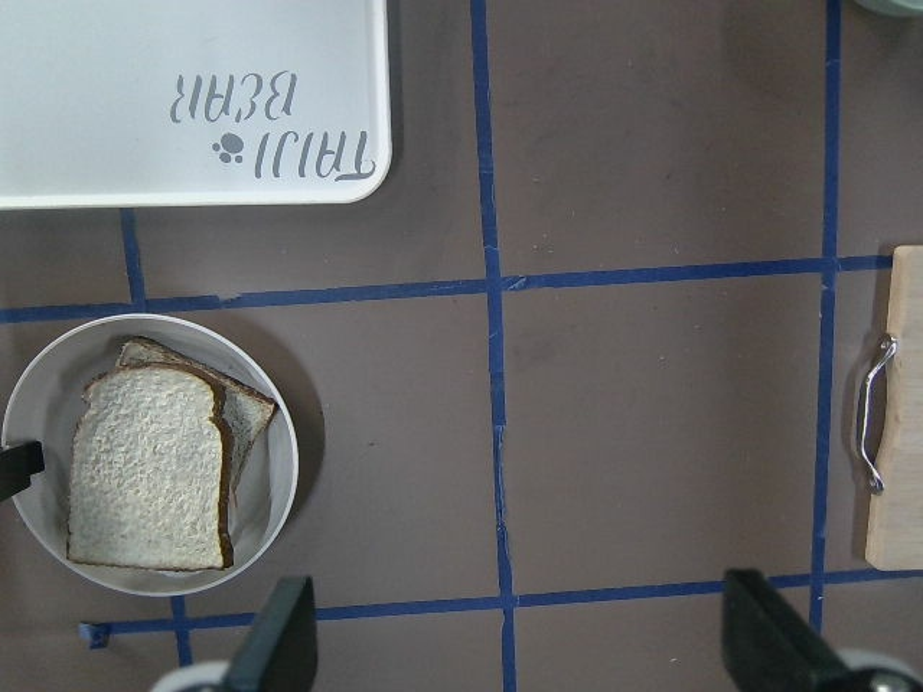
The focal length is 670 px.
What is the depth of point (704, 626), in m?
0.512
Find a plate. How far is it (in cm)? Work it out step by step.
Location: (46, 407)
Edges: (117, 316), (186, 593)
Size in the image = √((186 - 117)² + (593 - 316)²) = 285 px
Real size ≈ 19.7 cm
Distance from the camera = focal length × real size / size in the image = 670 × 19.7 / 285 = 46.3 cm
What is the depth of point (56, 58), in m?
0.432
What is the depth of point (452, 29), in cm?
43.6
